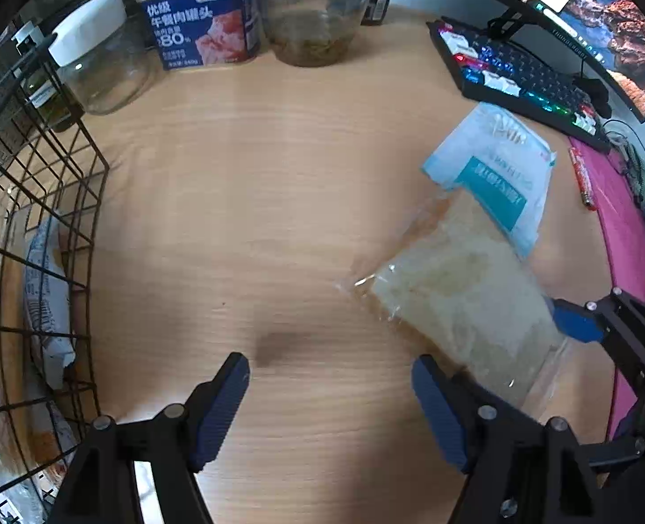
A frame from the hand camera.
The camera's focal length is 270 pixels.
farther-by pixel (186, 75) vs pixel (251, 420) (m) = 0.055
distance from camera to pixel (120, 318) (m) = 0.123
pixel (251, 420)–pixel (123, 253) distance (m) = 0.121
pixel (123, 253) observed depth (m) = 0.132
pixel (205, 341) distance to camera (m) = 0.126
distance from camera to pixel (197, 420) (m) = 0.065
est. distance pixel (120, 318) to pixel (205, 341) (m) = 0.058
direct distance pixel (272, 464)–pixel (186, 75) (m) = 0.291
